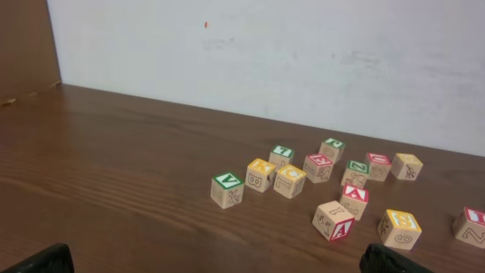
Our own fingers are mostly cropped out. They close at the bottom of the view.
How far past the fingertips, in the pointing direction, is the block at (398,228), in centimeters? 18.0
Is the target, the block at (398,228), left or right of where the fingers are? right
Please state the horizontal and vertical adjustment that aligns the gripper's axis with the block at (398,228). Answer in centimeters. 20.0 right, 13.7 down
